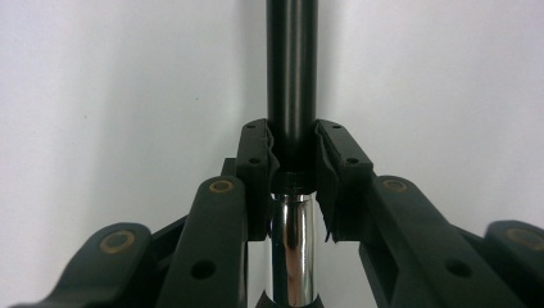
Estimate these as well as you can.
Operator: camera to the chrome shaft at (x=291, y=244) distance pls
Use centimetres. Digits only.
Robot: 9.1
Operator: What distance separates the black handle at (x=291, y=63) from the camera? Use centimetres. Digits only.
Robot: 8.8
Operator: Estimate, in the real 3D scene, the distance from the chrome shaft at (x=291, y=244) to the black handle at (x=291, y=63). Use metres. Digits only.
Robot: 0.058
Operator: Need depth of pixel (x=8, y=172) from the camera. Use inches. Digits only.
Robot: 4.9
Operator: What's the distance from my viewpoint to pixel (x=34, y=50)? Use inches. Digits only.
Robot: 4.6
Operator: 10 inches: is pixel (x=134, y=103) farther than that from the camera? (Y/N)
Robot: N.
